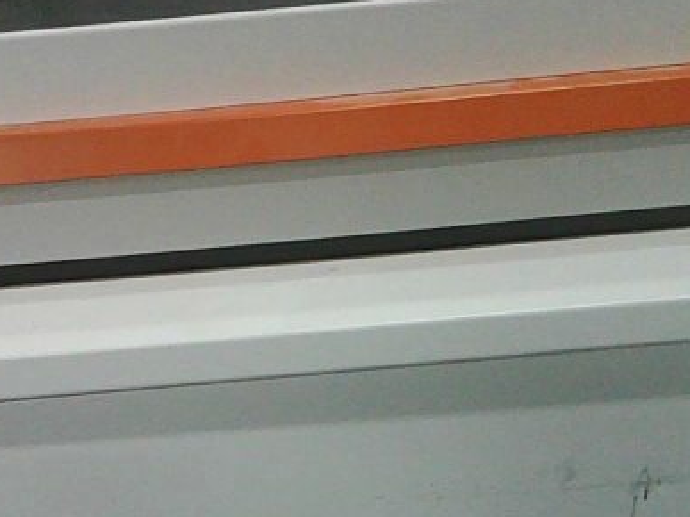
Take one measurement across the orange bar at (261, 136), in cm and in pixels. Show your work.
Real size ≈ 2.4 cm
Edges: (259, 104), (264, 163)
Size in pixels = √((264 − 259)² + (163 − 104)²) = 59 px
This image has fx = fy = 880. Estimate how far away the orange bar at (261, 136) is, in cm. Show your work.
Depth = focal length × real size ÷ size in pixels = 880 × 2.4 ÷ 59 = 35.8 cm
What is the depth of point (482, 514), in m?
0.404
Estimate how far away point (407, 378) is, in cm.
37.5
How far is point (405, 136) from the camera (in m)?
0.362
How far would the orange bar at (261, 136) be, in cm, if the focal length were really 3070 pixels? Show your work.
Depth = focal length × real size ÷ size in pixels = 3070 × 2.4 ÷ 59 = 124.9 cm
